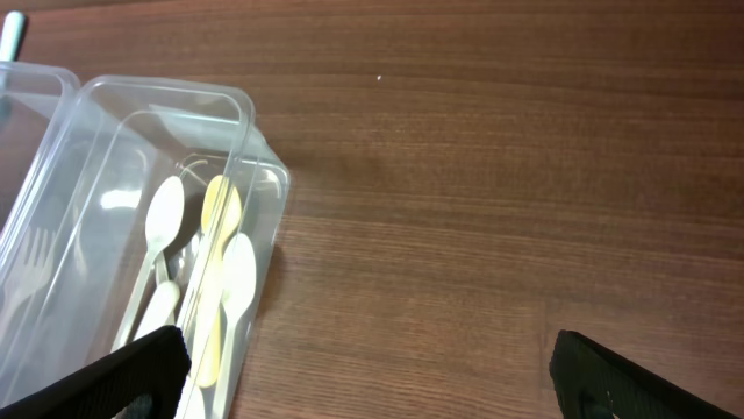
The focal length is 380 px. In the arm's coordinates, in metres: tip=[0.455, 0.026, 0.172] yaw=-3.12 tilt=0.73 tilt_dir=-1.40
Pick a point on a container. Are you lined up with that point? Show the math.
Container: at (148, 129)
Spot straight below the gripper: (403, 331)
Gap right in the image: about -0.196 m
Gap up in the image: about 0.149 m
Image right, in the arm's axes = (cos(yaw), sin(yaw)) = (cos(-3.12), sin(-3.12)) = (-1.000, -0.022)
Image up, in the arm's axes = (-sin(yaw), cos(yaw)) = (0.022, -1.000)
Move = gap right * image right + gap up * image up = -0.196 * (-1.000, -0.022) + 0.149 * (0.022, -1.000) = (0.199, -0.145) m
Goal = tip + move = (0.455, 0.026) + (0.199, -0.145) = (0.654, -0.119) m
Length of the move = sqrt(0.199^2 + (-0.145)^2) = 0.246 m
Lined up (within 0.02 m)? 0.246 >= 0.02, so no
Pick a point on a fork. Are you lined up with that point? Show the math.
Fork: at (29, 275)
Spot straight below the gripper: (403, 331)
Gap right in the image: about -0.244 m
Gap up in the image: about 0.033 m
Image right, in the arm's axes = (cos(yaw), sin(yaw)) = (cos(-3.12), sin(-3.12)) = (-1.000, -0.022)
Image up, in the arm's axes = (-sin(yaw), cos(yaw)) = (0.022, -1.000)
Move = gap right * image right + gap up * image up = -0.244 * (-1.000, -0.022) + 0.033 * (0.022, -1.000) = (0.245, -0.028) m
Goal = tip + move = (0.455, 0.026) + (0.245, -0.028) = (0.700, -0.002) m
Length of the move = sqrt(0.245^2 + (-0.028)^2) = 0.247 m
Lined up (within 0.02 m)? 0.247 >= 0.02, so no
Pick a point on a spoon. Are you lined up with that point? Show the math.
Spoon: at (166, 205)
Spot straight below the gripper: (403, 331)
Gap right in the image: about -0.188 m
Gap up in the image: about 0.095 m
Image right, in the arm's axes = (cos(yaw), sin(yaw)) = (cos(-3.12), sin(-3.12)) = (-1.000, -0.022)
Image up, in the arm's axes = (-sin(yaw), cos(yaw)) = (0.022, -1.000)
Move = gap right * image right + gap up * image up = -0.188 * (-1.000, -0.022) + 0.095 * (0.022, -1.000) = (0.190, -0.091) m
Goal = tip + move = (0.455, 0.026) + (0.190, -0.091) = (0.645, -0.065) m
Length of the move = sqrt(0.190^2 + (-0.091)^2) = 0.211 m
Lined up (within 0.02 m)? 0.211 >= 0.02, so no
